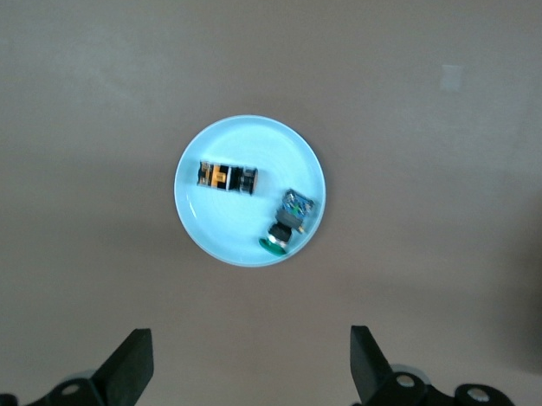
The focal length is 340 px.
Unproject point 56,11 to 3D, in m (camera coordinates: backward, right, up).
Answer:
(-0.408, -0.259, 0.231)

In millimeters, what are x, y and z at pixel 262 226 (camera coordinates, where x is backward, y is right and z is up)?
(-432, -11, -30)

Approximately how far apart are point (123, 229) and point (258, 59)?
281mm

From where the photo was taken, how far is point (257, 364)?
0.470 m

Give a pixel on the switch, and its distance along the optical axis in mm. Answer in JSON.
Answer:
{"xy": [226, 178], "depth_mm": 392}

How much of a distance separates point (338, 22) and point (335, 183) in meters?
0.187

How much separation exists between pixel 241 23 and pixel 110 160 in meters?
0.236

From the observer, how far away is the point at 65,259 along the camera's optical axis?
46.4 cm

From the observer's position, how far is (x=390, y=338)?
448mm

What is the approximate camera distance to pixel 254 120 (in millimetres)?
405

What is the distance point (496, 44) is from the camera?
0.377 metres

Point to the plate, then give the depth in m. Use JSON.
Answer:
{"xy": [242, 239], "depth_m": 0.438}

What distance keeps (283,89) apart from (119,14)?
0.216 metres

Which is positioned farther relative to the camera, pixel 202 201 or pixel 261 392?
pixel 261 392

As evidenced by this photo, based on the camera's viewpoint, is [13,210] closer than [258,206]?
No

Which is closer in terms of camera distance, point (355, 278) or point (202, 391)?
point (355, 278)

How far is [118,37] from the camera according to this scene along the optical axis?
1.337ft

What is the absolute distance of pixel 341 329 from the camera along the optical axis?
451mm

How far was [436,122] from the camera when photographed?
1.301ft
